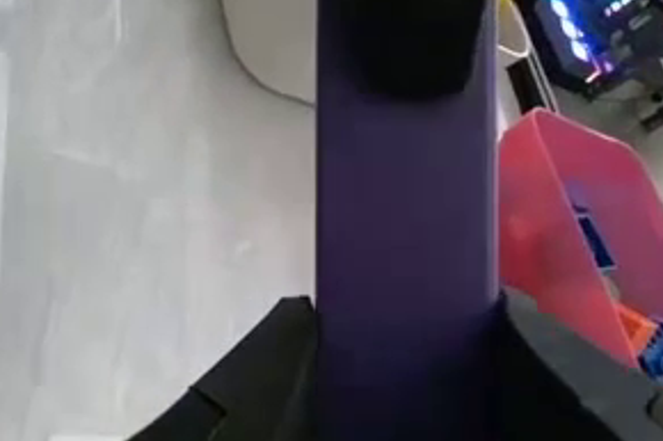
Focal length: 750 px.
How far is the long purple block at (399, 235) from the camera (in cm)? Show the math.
Actual span ≈ 2.3 cm
Opposite edges: (318, 235), (494, 235)
Span in pixels = 494 − 318 = 176 px
Distance from the camera = focal length × actual span ÷ span in pixels = 750 × 2.3 ÷ 176 = 9.8 cm
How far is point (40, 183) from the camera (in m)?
0.25
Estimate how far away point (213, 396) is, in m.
0.07
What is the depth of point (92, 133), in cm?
27.9
